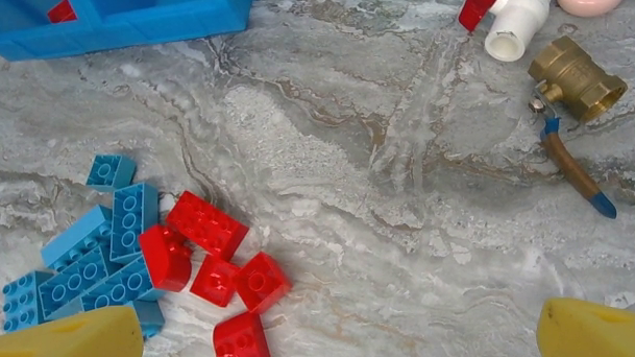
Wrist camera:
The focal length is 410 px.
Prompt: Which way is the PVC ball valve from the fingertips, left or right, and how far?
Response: My estimate is 14.1 centimeters to the right.

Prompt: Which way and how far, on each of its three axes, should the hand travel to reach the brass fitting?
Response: Move 16.6 centimeters to the right, 0.7 centimeters up and 20.9 centimeters forward.

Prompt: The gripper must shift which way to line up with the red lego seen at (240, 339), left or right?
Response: I'm going with left.

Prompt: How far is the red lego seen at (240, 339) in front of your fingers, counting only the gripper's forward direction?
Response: Estimated 13.7 centimeters.

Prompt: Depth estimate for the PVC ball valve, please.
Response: Its depth is about 30.8 centimeters.

